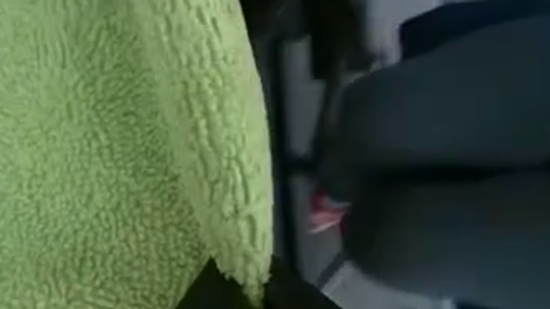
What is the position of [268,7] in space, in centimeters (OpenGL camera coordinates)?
(-0.3, 5.1, -18.9)

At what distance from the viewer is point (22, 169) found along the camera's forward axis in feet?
0.419

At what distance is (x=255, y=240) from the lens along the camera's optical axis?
0.098m

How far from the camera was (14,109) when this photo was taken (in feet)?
0.432

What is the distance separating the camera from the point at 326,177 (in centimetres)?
19.7

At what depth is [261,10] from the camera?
0.189 m

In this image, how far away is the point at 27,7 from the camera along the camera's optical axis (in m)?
0.138

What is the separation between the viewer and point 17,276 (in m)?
0.121

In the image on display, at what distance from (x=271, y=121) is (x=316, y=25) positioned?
0.035 m

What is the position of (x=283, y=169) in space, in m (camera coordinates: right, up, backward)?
(0.002, -0.005, -0.186)

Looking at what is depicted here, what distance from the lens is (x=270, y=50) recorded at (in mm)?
190

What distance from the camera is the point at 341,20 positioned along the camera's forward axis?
0.559 ft

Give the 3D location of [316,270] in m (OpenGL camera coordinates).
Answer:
(0.014, -0.041, -0.189)
